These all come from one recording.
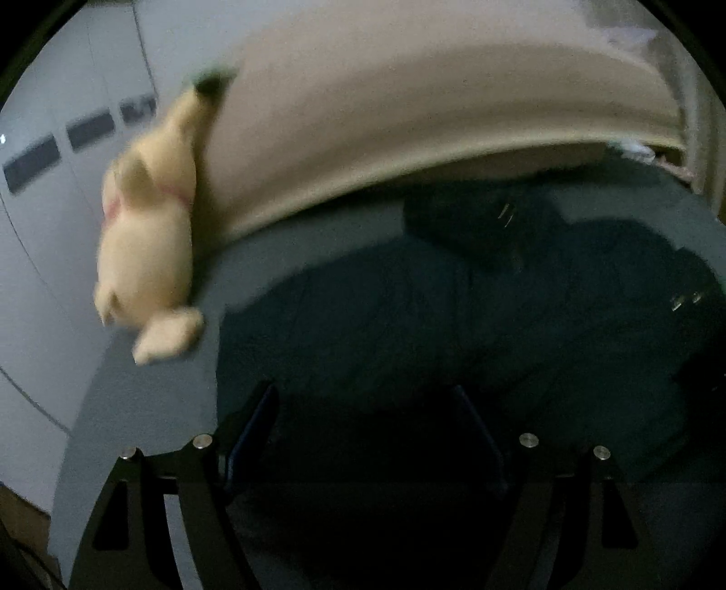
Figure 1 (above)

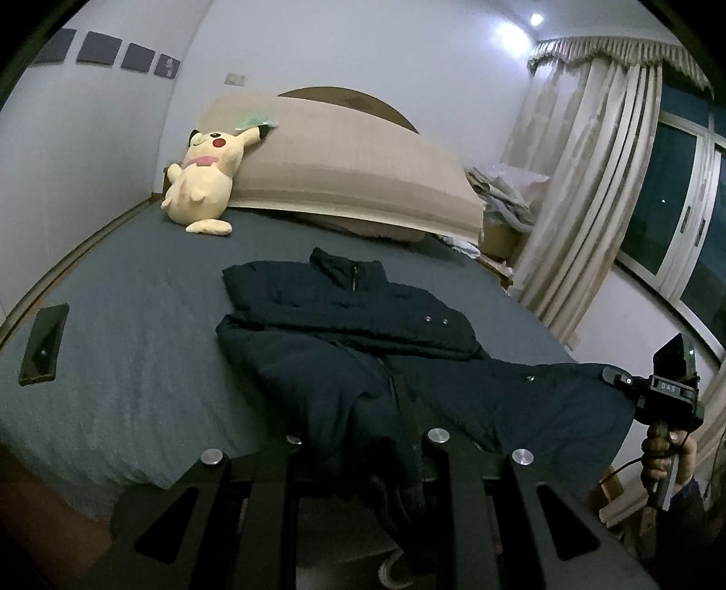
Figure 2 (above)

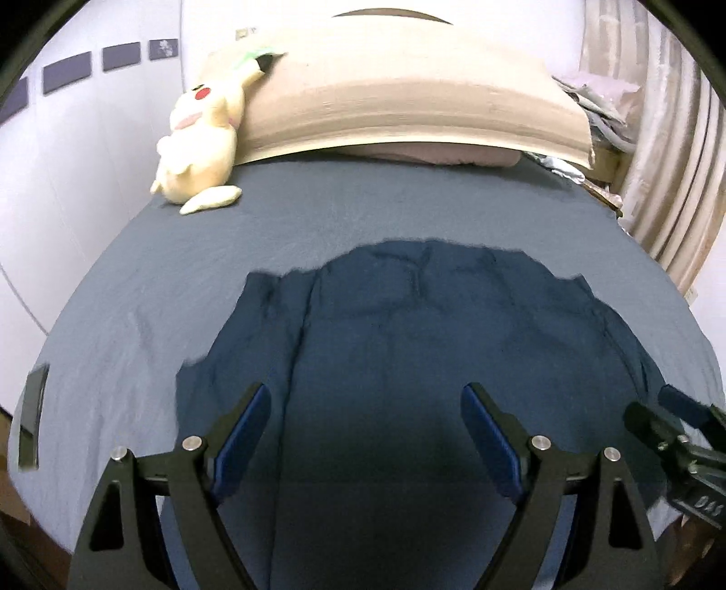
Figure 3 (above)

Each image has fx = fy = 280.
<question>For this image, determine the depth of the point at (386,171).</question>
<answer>It's about 552mm away.</answer>
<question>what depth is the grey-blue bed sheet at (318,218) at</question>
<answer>Depth: 395mm.</answer>
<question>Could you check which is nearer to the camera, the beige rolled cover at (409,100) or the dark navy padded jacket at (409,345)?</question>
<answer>The dark navy padded jacket sits closer.</answer>
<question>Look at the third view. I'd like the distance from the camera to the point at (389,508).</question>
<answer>124mm or so.</answer>
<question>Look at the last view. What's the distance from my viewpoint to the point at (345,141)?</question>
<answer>Estimated at 534mm.</answer>
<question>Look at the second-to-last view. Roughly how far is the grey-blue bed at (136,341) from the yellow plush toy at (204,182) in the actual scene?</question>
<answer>I'd say 458mm.</answer>
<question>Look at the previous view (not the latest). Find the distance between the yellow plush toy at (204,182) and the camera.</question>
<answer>About 555mm.</answer>
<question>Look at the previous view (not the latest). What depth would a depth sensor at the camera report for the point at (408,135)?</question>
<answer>Estimated at 976mm.</answer>
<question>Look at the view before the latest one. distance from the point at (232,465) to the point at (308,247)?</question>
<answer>~699mm</answer>
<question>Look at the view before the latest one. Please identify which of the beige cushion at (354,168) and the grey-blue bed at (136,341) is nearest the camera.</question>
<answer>The grey-blue bed sits closer.</answer>
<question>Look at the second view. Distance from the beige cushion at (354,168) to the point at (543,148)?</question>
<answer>~1648mm</answer>
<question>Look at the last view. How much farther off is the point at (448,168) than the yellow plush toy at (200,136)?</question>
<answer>249mm, approximately.</answer>
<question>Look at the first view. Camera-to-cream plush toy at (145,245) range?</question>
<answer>I'd say 258mm.</answer>
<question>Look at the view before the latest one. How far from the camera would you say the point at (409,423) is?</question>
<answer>The camera is 88mm from the point at (409,423).</answer>
